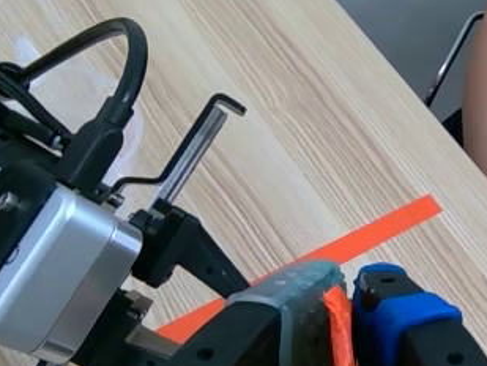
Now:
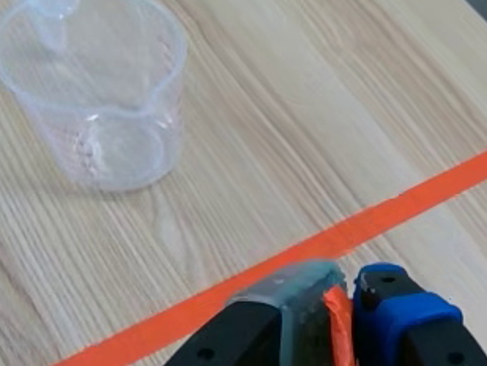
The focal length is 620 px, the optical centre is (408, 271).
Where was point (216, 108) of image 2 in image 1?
[164, 163]
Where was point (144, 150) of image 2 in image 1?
hidden
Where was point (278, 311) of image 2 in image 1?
on the gripper
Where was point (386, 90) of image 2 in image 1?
[317, 149]
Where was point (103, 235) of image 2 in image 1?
hidden
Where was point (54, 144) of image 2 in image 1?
hidden
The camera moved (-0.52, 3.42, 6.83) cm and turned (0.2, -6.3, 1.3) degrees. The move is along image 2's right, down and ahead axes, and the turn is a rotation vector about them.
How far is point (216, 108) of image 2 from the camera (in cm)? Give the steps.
Same point in image 1: (164, 163)
Lens distortion: small
Corrected for the turn = (164, 163) rotated by (-0.2, 6.3, -1.3) degrees = (238, 174)
Shift in y = 174 − 108 = 66 px
Pixels from centre = 174 − 271 = -97 px
Depth = (focal length × move down − pixels from centre × move ahead) / shift = (620 × 3.42 − (-97) × 6.83) / 66 = (2120.4 − (-662.51)) / 66 = 2782.91 / 66 = 42.2 cm
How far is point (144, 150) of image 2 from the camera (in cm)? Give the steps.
Same point in image 1: hidden, so can't triangulate
Depth by eye ≈ 33.5 cm
